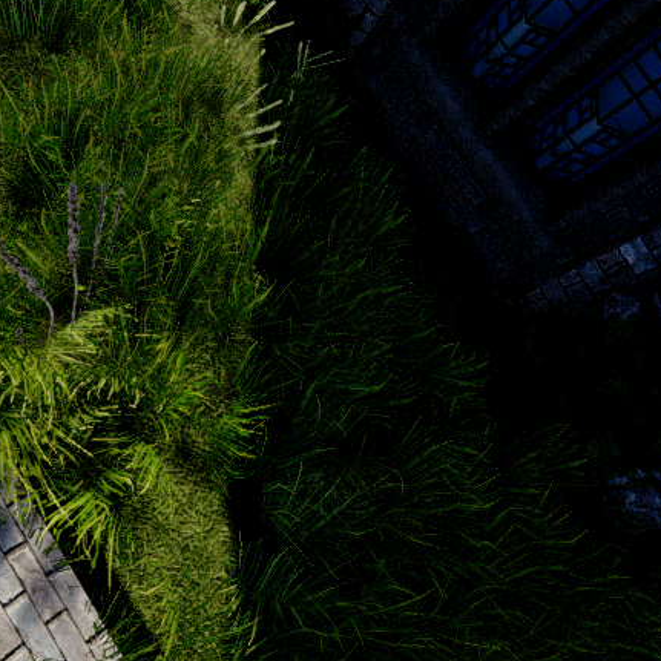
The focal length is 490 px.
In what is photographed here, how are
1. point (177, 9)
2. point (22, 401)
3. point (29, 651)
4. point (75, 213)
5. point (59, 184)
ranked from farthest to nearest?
point (177, 9), point (59, 184), point (22, 401), point (29, 651), point (75, 213)

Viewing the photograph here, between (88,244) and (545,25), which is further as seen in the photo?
(545,25)

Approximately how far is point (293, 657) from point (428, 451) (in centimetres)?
148

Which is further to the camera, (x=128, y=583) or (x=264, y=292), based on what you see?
(x=264, y=292)

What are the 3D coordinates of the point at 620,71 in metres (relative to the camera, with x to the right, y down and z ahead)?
(2.19, -1.96, 3.49)

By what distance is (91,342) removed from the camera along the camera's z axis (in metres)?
2.71

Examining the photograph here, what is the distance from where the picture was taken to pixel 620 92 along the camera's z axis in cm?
355

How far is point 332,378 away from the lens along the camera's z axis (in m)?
3.45

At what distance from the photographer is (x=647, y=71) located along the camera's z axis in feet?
11.1

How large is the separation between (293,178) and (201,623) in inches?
125

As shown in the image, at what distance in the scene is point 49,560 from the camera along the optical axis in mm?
2521

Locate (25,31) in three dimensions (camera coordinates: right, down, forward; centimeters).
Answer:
(-212, -208, 325)

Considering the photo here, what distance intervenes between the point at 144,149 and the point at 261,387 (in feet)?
6.20

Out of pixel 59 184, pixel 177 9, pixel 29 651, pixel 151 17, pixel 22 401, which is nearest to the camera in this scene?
pixel 29 651

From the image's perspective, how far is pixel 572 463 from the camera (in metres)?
4.20

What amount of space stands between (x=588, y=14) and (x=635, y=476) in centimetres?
367

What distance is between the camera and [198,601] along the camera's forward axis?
9.44 ft

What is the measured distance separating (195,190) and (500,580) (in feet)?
11.2

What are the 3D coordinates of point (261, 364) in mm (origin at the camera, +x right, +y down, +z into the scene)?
(-436, 198, 3161)

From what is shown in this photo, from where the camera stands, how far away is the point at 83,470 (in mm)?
2800

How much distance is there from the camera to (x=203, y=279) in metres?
3.17

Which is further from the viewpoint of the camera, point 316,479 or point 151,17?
point 151,17

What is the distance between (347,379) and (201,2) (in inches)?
144
